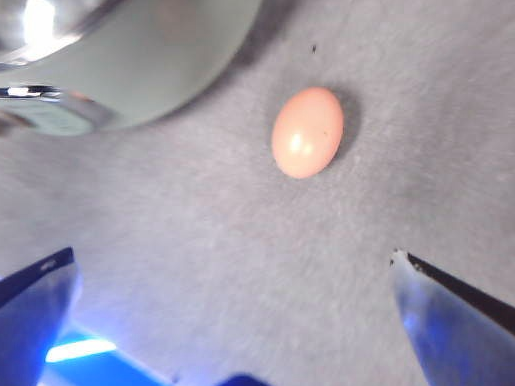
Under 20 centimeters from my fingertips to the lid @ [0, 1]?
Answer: No.
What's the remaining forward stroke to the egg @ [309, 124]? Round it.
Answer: 15 centimeters.
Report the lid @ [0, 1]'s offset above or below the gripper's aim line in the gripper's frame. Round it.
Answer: Up 7 centimeters.
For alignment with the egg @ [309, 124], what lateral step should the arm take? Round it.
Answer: Right 5 centimeters.
